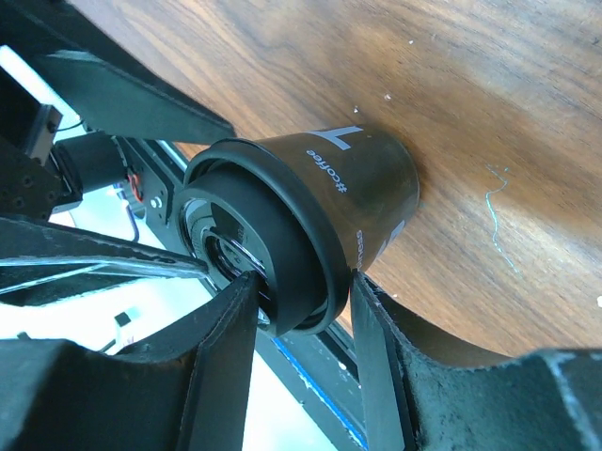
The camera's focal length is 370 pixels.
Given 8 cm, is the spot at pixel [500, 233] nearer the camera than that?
no
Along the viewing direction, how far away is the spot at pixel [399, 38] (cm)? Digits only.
17.6
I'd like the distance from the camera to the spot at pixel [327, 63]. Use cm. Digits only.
20.9
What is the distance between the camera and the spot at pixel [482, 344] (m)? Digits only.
0.216
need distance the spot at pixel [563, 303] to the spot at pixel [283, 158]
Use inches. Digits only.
5.9
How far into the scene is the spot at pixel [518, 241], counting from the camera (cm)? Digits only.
17.7
